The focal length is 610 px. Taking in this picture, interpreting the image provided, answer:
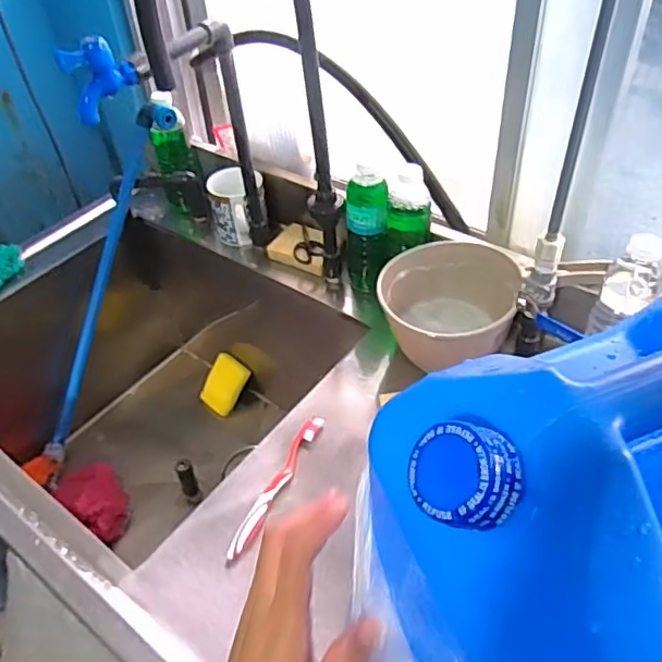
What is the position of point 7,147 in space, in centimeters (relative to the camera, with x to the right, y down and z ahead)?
(-60.5, -34.5, 113.4)

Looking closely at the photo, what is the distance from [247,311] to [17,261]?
0.474m

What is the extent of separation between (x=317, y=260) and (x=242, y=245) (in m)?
0.149

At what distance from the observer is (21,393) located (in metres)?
1.071

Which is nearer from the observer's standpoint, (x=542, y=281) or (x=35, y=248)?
(x=542, y=281)

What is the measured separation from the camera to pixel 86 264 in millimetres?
1060

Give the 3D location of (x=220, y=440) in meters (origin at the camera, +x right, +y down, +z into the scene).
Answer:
(-0.217, 0.212, 1.216)

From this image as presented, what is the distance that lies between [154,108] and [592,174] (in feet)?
2.139

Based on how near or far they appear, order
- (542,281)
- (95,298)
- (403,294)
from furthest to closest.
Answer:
(95,298)
(403,294)
(542,281)

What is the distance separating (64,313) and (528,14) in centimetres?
86.5

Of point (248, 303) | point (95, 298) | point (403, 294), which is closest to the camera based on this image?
point (403, 294)

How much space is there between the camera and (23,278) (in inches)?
38.91

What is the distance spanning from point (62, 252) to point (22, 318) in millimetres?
127

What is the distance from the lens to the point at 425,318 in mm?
835

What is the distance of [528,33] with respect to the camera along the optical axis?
678 mm

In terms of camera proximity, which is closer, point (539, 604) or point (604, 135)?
point (539, 604)

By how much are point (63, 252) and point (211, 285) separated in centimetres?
32.2

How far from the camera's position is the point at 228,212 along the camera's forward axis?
969 mm

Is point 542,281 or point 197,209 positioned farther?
point 197,209

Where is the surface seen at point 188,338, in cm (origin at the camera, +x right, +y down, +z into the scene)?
(-30.3, 1.2, 131.1)

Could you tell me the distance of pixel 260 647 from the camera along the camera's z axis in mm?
335

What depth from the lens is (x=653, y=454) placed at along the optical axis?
0.286 meters

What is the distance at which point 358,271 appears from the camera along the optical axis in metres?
0.899
